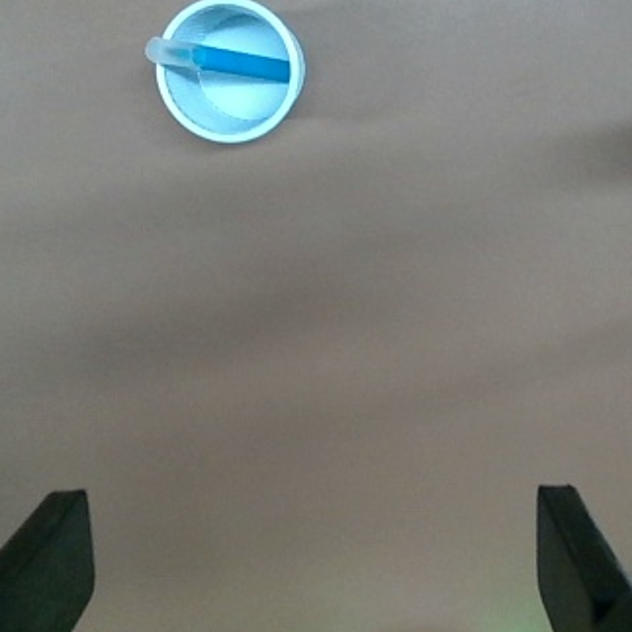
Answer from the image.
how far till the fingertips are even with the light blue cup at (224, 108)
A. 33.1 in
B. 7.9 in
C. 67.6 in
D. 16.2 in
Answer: D
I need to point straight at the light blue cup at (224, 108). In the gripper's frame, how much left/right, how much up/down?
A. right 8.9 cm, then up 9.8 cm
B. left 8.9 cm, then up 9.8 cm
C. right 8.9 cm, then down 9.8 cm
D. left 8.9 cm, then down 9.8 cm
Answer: B
